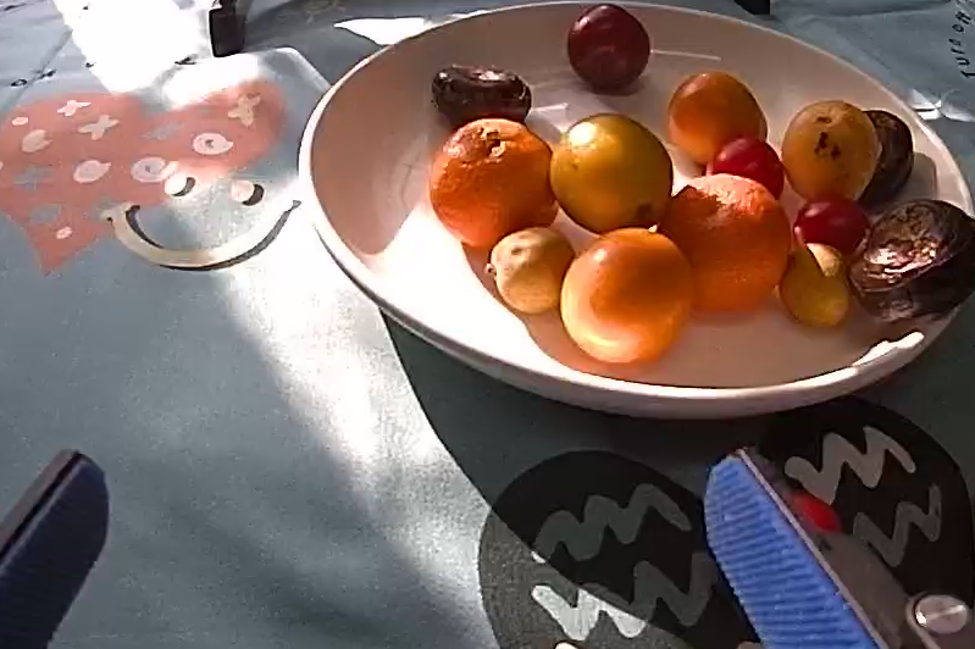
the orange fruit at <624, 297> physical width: 37 mm
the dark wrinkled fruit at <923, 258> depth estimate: 173 mm
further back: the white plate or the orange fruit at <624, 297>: The white plate
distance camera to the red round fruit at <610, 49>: 329 mm
